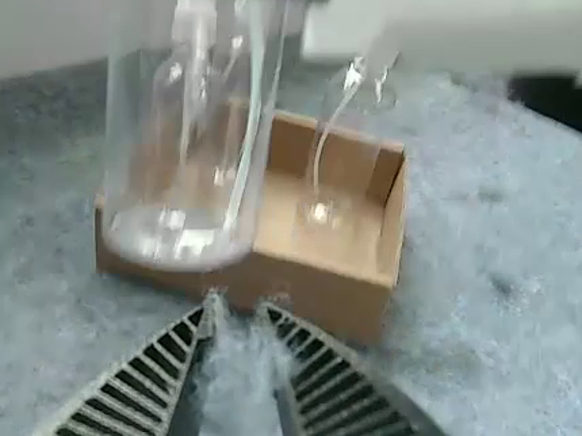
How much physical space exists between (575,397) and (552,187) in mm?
245

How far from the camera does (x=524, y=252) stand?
425 mm

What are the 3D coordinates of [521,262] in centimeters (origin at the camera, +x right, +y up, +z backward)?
(15.1, -2.9, -41.5)

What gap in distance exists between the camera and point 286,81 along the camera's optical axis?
615mm

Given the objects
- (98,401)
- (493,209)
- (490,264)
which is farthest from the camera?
(493,209)

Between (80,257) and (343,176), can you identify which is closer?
(80,257)

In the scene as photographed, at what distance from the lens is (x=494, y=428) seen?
29.0 centimetres

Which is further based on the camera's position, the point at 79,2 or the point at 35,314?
the point at 79,2

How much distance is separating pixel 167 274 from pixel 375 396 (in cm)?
22.5

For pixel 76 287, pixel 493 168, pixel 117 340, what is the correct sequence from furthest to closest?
pixel 493 168 → pixel 76 287 → pixel 117 340

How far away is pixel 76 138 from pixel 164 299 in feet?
0.603

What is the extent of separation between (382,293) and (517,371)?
3.55 inches

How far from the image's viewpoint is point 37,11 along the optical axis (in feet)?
1.545

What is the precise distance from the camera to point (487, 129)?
1.975 feet

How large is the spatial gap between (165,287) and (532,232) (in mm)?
274

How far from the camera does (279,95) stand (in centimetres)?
57.9

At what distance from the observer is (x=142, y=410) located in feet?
0.319

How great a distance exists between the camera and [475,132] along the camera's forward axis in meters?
0.590

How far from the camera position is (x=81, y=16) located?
0.501m

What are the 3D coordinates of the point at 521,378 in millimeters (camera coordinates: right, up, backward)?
(118, -82, -321)

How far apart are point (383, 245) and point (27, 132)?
267 mm

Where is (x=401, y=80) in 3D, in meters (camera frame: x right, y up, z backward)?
(0.120, 0.150, -0.680)

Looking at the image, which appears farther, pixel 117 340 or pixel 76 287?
pixel 76 287
